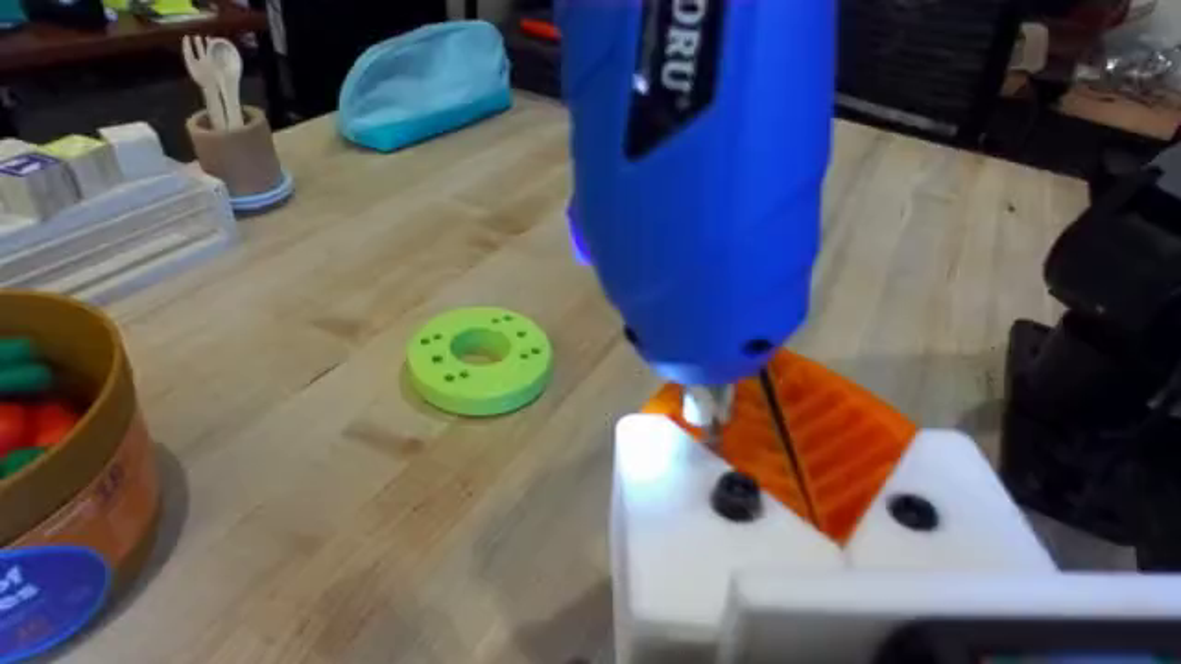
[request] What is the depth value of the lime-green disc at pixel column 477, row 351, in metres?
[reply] About 0.434 m from the camera.
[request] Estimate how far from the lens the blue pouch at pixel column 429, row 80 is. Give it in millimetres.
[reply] It's roughly 695 mm from the lens.
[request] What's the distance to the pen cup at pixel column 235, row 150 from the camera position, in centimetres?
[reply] 52.6 cm or so.
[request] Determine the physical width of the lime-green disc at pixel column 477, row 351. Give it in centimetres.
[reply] That'd be about 8.5 cm.
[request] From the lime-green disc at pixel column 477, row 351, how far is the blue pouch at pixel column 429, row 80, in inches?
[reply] That's roughly 15.4 in.
